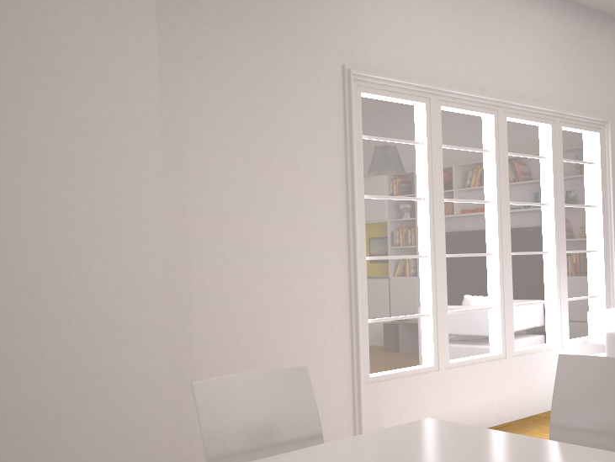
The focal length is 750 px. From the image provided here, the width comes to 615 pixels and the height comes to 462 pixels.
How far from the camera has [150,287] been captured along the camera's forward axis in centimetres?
360

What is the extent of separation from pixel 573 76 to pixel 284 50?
10.7ft

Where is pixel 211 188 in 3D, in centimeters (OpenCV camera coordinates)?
(-52, -23, 407)

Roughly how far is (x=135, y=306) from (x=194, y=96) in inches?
47.5

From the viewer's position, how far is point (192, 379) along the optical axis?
12.9ft

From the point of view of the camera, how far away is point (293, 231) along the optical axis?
14.5 feet

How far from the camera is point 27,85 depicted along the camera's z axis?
10.7ft

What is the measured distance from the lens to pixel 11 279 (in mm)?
3178

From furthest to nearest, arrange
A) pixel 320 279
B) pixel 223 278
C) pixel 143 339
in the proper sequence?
pixel 320 279
pixel 223 278
pixel 143 339

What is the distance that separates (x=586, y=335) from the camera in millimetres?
6600

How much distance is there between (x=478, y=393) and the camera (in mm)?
5487

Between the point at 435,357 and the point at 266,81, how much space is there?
2257mm

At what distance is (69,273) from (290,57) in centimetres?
193

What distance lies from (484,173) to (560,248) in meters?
1.13

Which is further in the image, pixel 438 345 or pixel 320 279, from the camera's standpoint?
pixel 438 345

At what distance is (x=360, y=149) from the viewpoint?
4.83m

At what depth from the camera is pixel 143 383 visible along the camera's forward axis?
140 inches

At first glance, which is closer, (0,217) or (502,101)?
(0,217)

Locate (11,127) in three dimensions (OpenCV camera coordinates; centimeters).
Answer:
(-127, -44, 321)

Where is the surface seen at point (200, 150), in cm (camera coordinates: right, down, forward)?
(-58, -43, 404)

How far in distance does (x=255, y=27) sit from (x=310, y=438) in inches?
102

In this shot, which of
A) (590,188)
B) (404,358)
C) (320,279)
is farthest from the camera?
(590,188)

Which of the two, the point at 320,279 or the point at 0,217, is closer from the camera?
the point at 0,217
